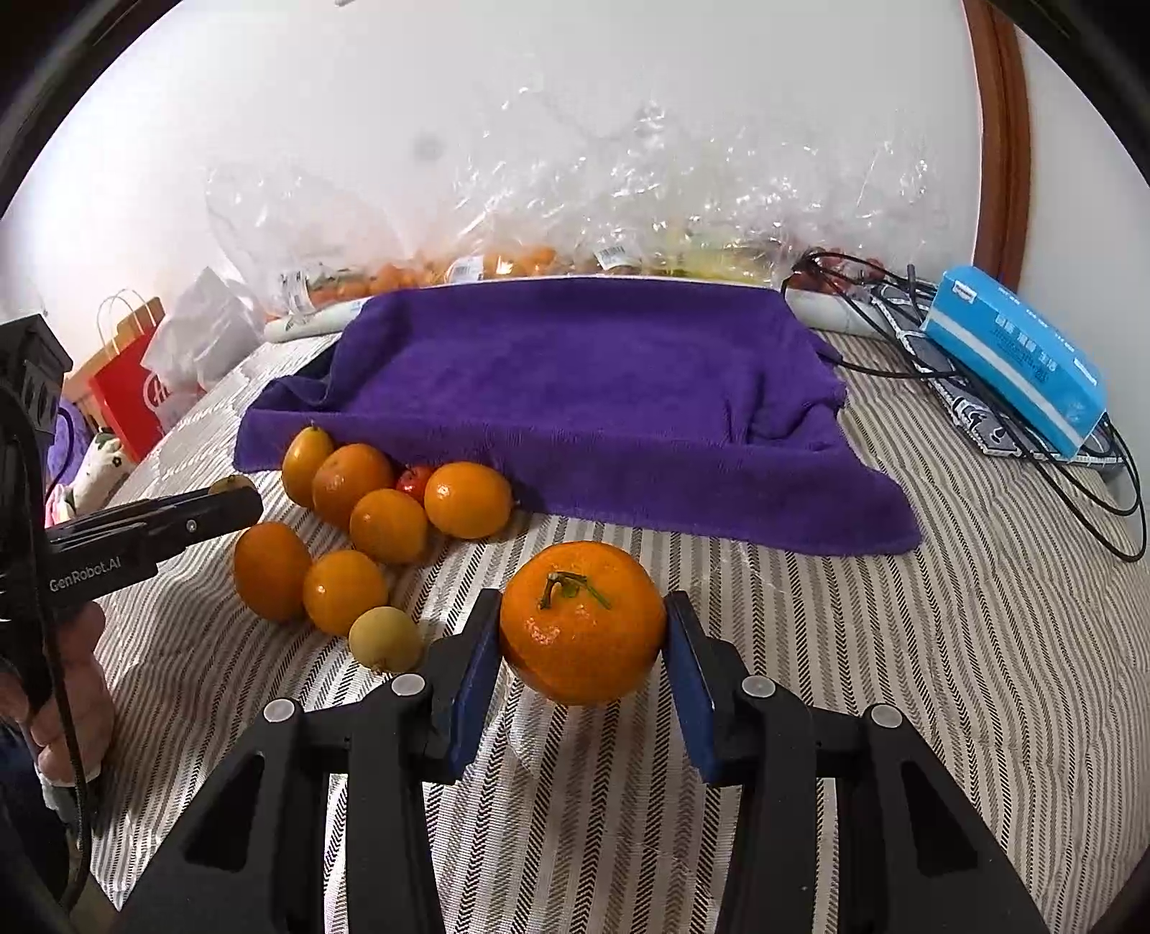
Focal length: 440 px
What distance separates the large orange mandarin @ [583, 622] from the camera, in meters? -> 0.094 m.
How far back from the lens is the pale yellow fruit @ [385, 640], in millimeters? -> 131 mm.
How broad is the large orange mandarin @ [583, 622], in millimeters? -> 39 mm.
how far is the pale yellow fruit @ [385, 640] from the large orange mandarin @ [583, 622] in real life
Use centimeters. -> 7.9 cm.
